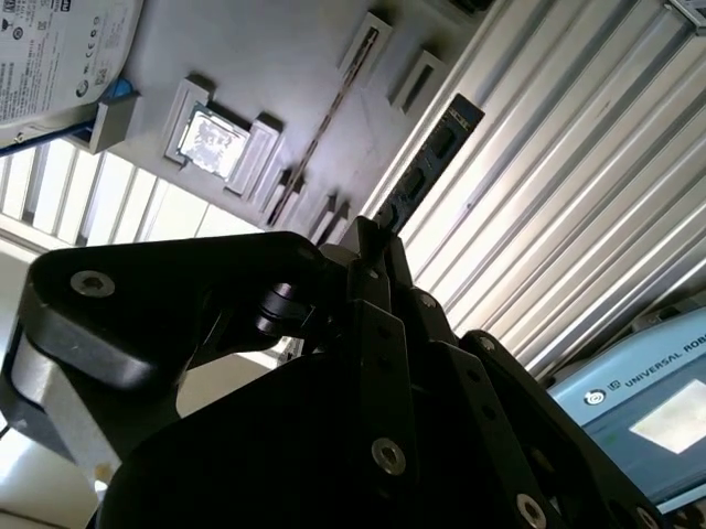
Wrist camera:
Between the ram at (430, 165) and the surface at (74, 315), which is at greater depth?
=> The ram at (430, 165).
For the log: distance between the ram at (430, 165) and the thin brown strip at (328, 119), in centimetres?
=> About 15.7 cm.
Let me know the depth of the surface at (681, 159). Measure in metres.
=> About 0.289 m.
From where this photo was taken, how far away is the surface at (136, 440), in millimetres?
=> About 65 mm.
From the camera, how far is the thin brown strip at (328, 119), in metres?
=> About 0.277 m.
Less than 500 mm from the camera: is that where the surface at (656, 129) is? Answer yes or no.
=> Yes.
